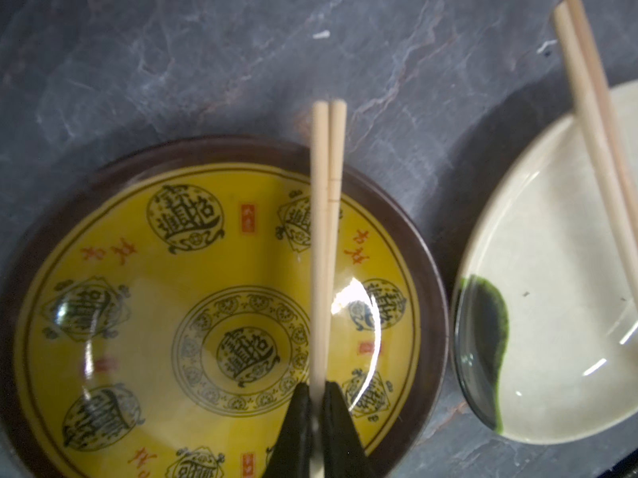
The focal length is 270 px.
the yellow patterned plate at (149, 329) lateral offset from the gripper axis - left 5.9 cm
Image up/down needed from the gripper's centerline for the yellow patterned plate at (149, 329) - up
